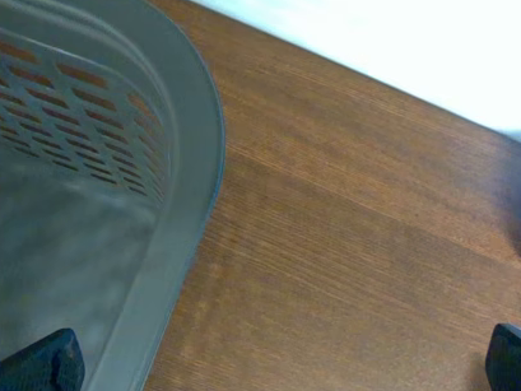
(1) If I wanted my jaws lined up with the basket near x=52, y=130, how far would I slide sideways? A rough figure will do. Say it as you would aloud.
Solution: left seventeen centimetres
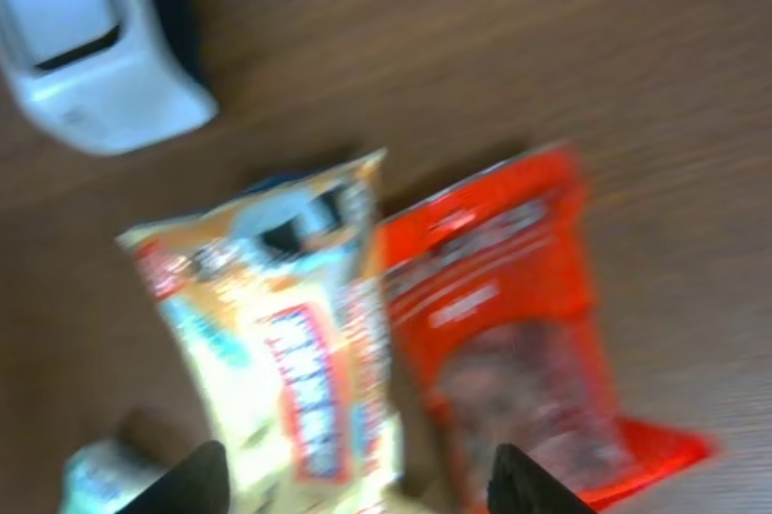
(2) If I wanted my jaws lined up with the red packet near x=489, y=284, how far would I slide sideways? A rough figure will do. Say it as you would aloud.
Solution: right six centimetres
